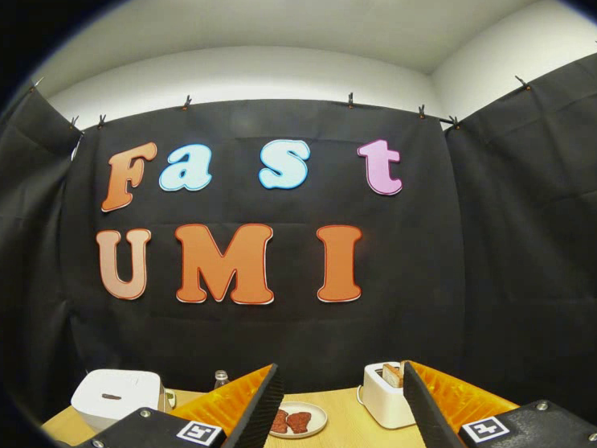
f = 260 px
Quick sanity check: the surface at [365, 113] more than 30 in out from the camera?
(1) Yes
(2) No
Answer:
1
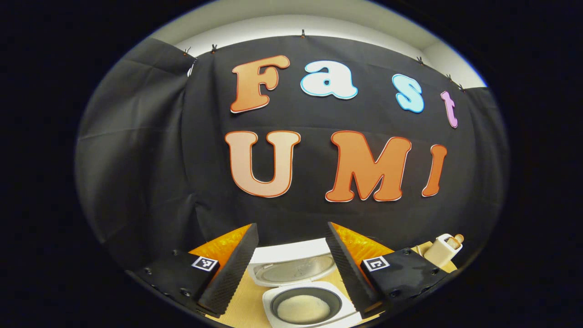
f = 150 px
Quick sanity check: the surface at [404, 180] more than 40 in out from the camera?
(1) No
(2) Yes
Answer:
1
